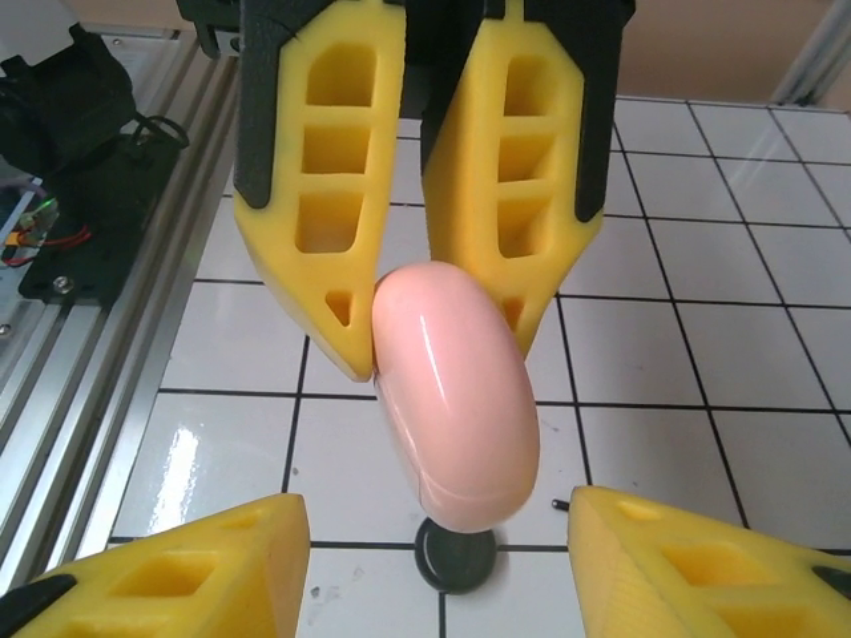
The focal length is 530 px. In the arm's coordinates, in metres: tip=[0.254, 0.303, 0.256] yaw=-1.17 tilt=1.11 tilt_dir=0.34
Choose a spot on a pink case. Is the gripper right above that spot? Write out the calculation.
Pink case: at (456, 399)
Where the gripper would land: (436, 518)
Gap right in the picture ≈ -0.001 m
Gap up in the picture ≈ 0.008 m
Picture right, in the arm's axes = (cos(yaw), sin(yaw)) = (cos(-1.17), sin(-1.17)) = (0.390, -0.921)
Picture up, in the arm's axes = (-sin(yaw), cos(yaw)) = (0.921, 0.390)
Move = gap right × picture right + gap up × picture up = -0.001 × (0.390, -0.921) + 0.008 × (0.921, 0.390) = (0.007, 0.004) m
New position = tip + move = (0.254, 0.303) + (0.007, 0.004) = (0.261, 0.307) m
Distance to move = √(0.007² + 0.004²) = 0.008 m
Lined up (within 0.02 m)? 0.008 < 0.02, so yes
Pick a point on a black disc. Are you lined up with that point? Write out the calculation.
Black disc: at (456, 558)
Where the gripper would land: (436, 518)
Gap right in the picture ≈ 0.040 m
Gap up in the picture ≈ 0.044 m (measured in the arm's xy plane; from this camera angle, the point appears below the landing spot)
Picture right, in the arm's axes = (cos(yaw), sin(yaw)) = (cos(-1.17), sin(-1.17)) = (0.390, -0.921)
Picture up, in the arm's axes = (-sin(yaw), cos(yaw)) = (0.921, 0.390)
Move = gap right × picture right + gap up × picture up = 0.040 × (0.390, -0.921) + 0.044 × (0.921, 0.390) = (0.056, -0.020) m
New position = tip + move = (0.254, 0.303) + (0.056, -0.020) = (0.310, 0.283) m
Distance to move = √(0.056² + (-0.020)²) = 0.059 m
Lined up (within 0.02 m)? 0.059 ≥ 0.02, so no
